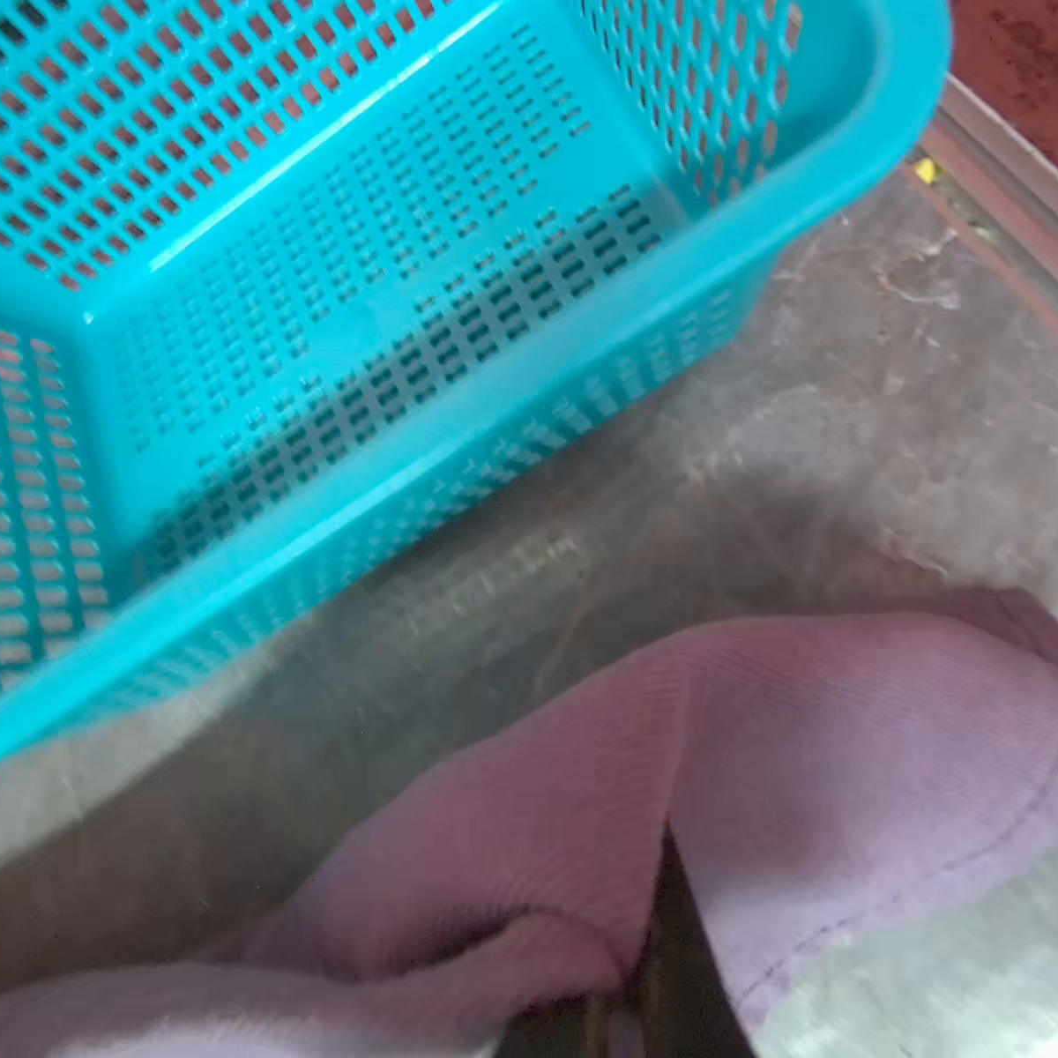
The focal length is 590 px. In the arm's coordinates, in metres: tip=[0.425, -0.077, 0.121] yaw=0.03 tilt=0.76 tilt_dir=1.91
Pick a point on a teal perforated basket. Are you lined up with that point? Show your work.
Teal perforated basket: pixel (226, 273)
Going straight down, the gripper lands at: (705, 770)
Offset right in the image ≈ -0.229 m
Offset up in the image ≈ 0.206 m
Image right, in the arm's axes = (cos(yaw), sin(yaw)) = (cos(0.03), sin(0.03)) = (1.000, 0.030)
Image up, in the arm's axes = (-sin(yaw), cos(yaw)) = (-0.030, 1.000)
Move = offset right * image right + offset up * image up = -0.229 * (1.000, 0.030) + 0.206 * (-0.030, 1.000) = (-0.235, 0.199) m
Goal = tip + move = (0.425, -0.077) + (-0.235, 0.199) = (0.190, 0.122) m
Length of the move = sqrt((-0.235)^2 + 0.199^2) = 0.308 m
Lined up (within 0.02 m)? 0.308 >= 0.02, so no
